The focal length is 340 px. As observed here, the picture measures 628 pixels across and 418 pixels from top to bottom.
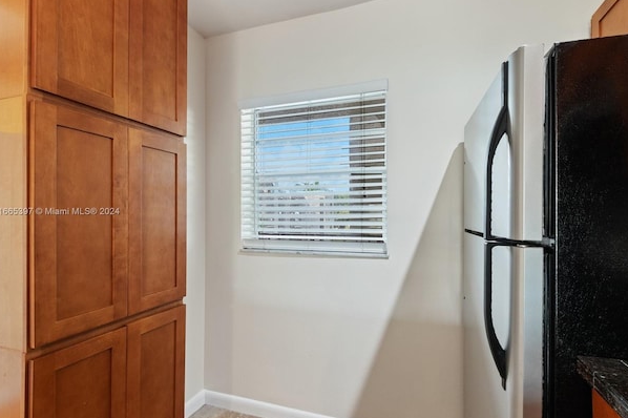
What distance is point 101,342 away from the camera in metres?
1.25

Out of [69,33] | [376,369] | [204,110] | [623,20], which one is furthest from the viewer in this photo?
[204,110]

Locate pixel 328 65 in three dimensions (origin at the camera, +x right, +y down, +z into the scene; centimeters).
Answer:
(9, -89, 215)

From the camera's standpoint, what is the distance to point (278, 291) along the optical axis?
2268 mm

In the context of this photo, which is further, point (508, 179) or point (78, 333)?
point (78, 333)

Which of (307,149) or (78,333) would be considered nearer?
(78,333)

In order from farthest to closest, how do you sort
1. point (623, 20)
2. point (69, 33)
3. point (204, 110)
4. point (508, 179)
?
point (204, 110)
point (623, 20)
point (69, 33)
point (508, 179)

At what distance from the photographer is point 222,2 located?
81.5 inches

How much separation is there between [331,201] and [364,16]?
1.12 metres

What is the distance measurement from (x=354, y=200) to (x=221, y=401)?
5.56ft

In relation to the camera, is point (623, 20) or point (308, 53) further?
point (308, 53)

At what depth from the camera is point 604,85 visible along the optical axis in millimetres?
908

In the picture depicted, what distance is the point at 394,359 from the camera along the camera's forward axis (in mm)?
1982

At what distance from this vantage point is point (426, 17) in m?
1.93

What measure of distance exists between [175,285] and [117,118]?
75 cm

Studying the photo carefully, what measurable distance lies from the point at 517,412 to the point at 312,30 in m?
2.18

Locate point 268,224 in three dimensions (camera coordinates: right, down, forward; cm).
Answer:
(-30, 10, 231)

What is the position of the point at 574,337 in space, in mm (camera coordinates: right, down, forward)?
(701, 346, 907)

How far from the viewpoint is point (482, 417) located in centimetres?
132

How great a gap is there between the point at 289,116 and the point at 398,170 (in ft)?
2.66

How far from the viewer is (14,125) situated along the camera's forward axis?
41.5 inches

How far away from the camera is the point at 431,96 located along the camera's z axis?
6.29 feet

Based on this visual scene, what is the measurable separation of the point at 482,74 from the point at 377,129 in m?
0.62
